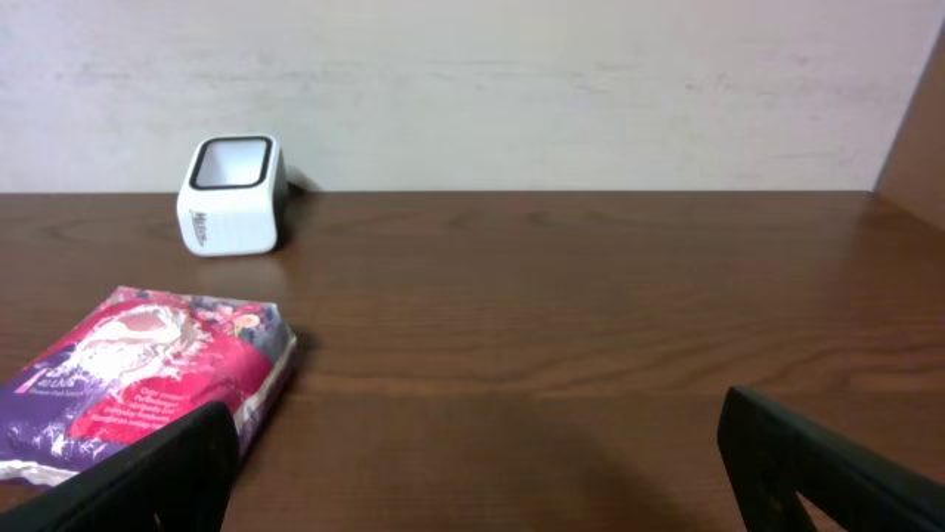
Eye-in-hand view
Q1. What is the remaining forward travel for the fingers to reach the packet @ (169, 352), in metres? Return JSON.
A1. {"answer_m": 0.143}

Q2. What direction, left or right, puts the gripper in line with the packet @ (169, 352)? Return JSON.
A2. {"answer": "left"}

